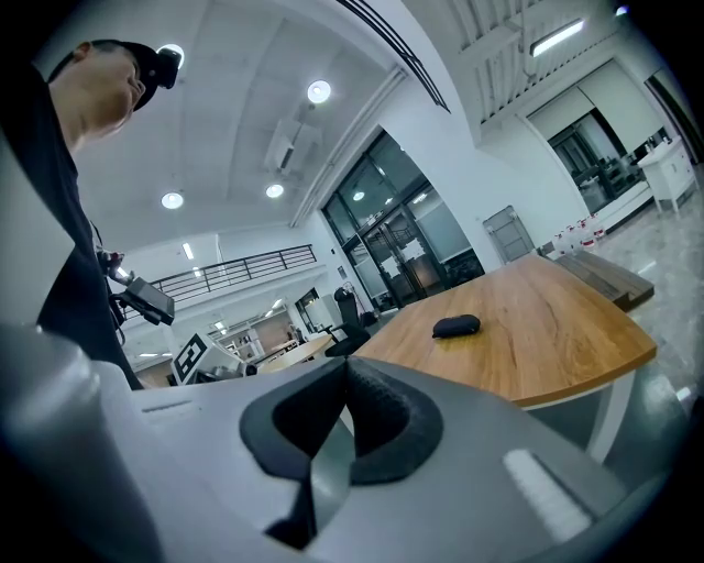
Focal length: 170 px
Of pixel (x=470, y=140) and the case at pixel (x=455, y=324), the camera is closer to the case at pixel (x=455, y=324).
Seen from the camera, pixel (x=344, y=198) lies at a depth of 4.95 m.
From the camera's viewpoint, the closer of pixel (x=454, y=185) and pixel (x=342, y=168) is pixel (x=454, y=185).
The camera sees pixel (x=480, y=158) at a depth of 2.06 m.
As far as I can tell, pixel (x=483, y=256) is 2.55 m from the camera.
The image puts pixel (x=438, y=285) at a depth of 3.63 m.
